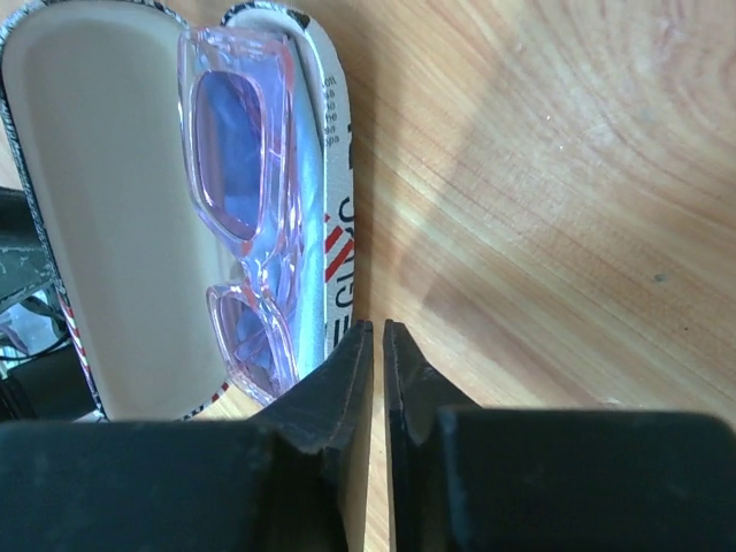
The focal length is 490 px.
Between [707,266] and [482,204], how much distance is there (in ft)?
0.177

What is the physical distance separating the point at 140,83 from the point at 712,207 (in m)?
0.162

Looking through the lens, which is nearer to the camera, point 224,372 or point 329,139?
point 329,139

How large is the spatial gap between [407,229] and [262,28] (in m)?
0.071

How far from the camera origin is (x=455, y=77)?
0.408 feet

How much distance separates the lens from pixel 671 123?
3.80 inches

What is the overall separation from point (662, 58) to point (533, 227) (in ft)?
0.151

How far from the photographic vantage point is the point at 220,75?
146mm

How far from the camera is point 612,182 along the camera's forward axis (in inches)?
4.26

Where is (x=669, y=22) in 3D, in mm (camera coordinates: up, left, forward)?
(48, -57, 91)

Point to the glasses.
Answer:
(242,220)

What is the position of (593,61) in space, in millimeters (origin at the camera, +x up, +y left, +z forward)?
(45, -48, 102)

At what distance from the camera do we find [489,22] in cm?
11.3

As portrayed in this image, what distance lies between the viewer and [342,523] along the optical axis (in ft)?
0.212

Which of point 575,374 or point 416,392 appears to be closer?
point 416,392

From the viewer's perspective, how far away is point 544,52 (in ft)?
0.354

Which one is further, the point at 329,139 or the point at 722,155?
the point at 329,139

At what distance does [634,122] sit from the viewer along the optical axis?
0.331ft
